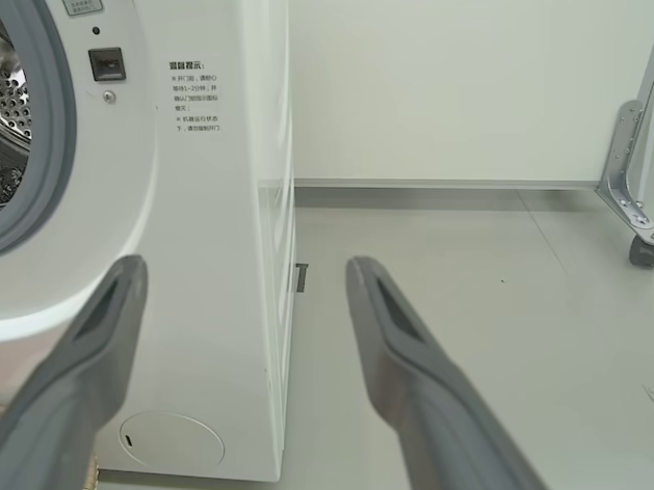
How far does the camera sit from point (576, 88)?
926 mm

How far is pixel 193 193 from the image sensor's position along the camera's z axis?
339 mm

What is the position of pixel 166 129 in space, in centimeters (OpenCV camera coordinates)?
(-10.1, -7.4, 31.1)

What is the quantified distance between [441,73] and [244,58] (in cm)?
68.6

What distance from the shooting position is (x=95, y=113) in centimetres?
32.2

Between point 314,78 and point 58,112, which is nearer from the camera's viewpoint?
point 58,112

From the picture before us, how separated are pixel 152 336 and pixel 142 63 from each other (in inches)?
8.90

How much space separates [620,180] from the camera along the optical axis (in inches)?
40.19

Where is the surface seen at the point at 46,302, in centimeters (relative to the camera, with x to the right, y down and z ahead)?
(-24.5, 5.2, 41.5)

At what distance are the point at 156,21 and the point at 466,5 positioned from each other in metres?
0.69

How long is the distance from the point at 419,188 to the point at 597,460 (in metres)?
0.65

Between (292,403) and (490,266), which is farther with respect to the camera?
(490,266)

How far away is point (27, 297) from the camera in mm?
413

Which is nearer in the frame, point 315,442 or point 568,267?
point 315,442

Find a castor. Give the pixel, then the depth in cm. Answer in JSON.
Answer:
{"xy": [646, 250], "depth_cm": 92.7}

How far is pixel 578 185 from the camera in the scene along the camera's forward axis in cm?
104.6

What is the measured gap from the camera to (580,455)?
25.27 inches

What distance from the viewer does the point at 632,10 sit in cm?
84.6
